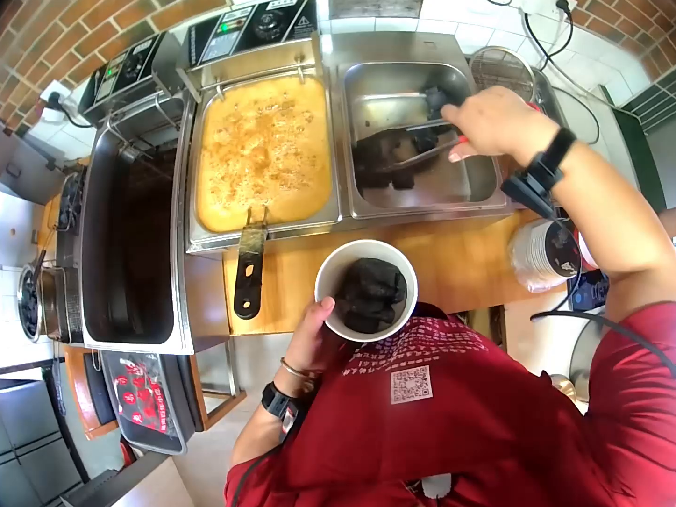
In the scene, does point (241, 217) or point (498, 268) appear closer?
point (241, 217)

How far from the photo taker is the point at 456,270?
567mm

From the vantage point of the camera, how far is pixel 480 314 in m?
0.91

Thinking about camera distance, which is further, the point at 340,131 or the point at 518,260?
the point at 518,260

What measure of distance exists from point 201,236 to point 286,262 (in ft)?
0.67

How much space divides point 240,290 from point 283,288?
0.23 m

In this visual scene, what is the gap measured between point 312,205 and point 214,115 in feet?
0.93

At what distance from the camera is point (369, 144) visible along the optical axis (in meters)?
0.53

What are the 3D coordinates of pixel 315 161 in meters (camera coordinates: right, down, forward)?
(-0.039, -0.151, 0.454)

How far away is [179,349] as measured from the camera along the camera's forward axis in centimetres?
40.9

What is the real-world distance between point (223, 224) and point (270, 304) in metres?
0.22

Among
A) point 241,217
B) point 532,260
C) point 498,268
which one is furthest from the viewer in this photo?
point 498,268

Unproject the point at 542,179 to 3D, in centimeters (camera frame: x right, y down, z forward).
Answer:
(20.6, -7.9, 23.3)

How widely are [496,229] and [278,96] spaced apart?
0.54 m

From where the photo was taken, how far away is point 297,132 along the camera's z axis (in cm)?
45.9

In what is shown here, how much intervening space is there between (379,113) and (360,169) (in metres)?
0.14

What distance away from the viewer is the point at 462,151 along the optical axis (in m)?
0.35

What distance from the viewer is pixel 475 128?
294mm

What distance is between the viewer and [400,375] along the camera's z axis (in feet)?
0.79

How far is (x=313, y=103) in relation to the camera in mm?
467

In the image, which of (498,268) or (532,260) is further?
(498,268)

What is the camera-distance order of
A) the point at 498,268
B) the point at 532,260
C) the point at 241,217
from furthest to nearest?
1. the point at 498,268
2. the point at 532,260
3. the point at 241,217

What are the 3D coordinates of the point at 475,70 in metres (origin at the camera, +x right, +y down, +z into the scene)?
(0.355, -0.501, 0.596)
